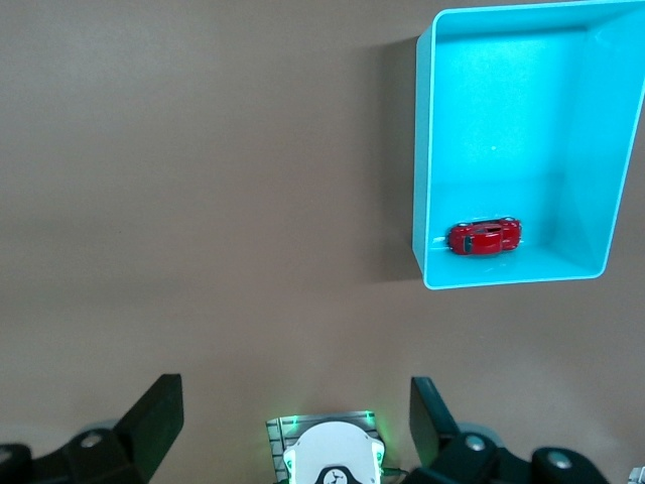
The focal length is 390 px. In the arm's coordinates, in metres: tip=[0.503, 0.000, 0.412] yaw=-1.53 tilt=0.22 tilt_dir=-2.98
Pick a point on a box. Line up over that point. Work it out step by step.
Box: pixel (428, 151)
Spot straight below the gripper: (306, 189)
Error right in the image: about 0.144 m
Error up in the image: about 0.062 m
Image right, in the arm's axes = (cos(yaw), sin(yaw)) = (cos(-1.53), sin(-1.53)) = (0.041, -0.999)
Image up, in the arm's axes = (-sin(yaw), cos(yaw)) = (0.999, 0.041)
Move = error right * image right + error up * image up = 0.144 * (0.041, -0.999) + 0.062 * (0.999, 0.041) = (0.068, -0.141) m
Goal = tip + move = (0.503, 0.000) + (0.068, -0.141) = (0.571, -0.141) m
Length of the move = sqrt(0.068^2 + (-0.141)^2) = 0.157 m
Lined up before the move (within 0.02 m)? 0.157 >= 0.02, so no
